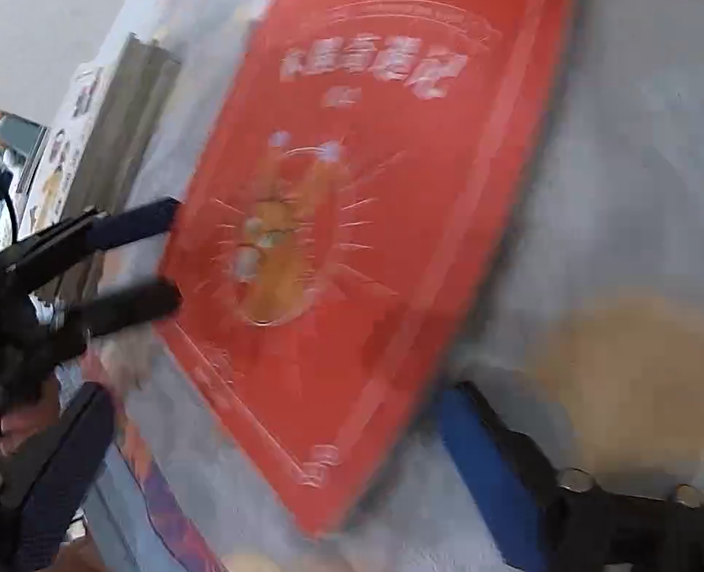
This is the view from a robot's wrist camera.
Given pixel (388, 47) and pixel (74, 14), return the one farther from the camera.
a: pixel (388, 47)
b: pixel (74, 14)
b
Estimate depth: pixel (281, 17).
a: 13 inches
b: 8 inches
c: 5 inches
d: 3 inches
b
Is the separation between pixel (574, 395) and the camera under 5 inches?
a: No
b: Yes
b
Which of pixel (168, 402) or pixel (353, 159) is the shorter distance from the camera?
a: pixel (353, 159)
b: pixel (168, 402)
a
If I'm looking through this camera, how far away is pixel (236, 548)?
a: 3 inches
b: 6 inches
b
